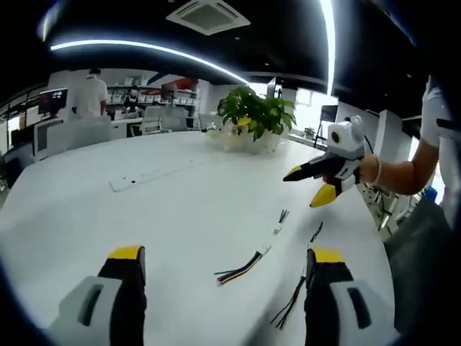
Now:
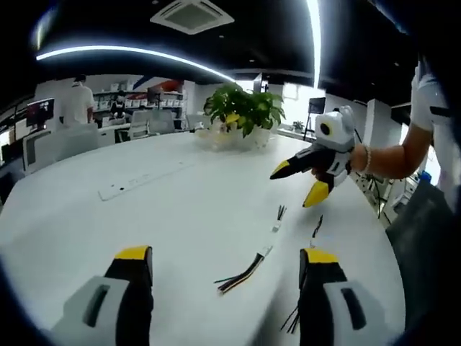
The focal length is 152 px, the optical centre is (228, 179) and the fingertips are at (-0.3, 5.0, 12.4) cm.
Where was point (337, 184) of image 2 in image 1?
[345, 189]
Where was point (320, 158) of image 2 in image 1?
[330, 164]
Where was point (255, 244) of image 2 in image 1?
[255, 243]
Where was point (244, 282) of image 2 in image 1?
[242, 275]
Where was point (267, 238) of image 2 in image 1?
[267, 239]
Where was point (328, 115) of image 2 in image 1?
[339, 124]
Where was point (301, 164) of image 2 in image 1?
[313, 170]
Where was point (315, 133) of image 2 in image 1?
[326, 141]
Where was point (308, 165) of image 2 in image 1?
[320, 172]
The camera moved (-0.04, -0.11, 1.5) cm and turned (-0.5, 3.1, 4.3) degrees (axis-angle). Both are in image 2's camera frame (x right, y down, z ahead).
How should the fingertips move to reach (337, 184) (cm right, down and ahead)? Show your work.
In image 1: (345, 189)
Lens distortion: too large to triangulate
Depth by eye ≈ 20.3 cm
Right of the camera ≈ 17.8 cm
Down from the camera ≈ 0.8 cm
Offset = (right, down, depth) - fingertips = (17.8, 0.8, 20.3) - (-0.3, 5.0, 12.4) = (18.1, -4.2, 7.9) cm
Between the fingers? no
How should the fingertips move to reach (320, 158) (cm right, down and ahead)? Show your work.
In image 1: (330, 164)
Lens distortion: too large to triangulate
Depth by eye ≈ 24.9 cm
Right of the camera ≈ 17.3 cm
Down from the camera ≈ -4.0 cm
Offset = (right, down, depth) - fingertips = (17.3, -4.0, 24.9) - (-0.3, 5.0, 12.4) = (17.6, -9.0, 12.5) cm
Between the fingers? no
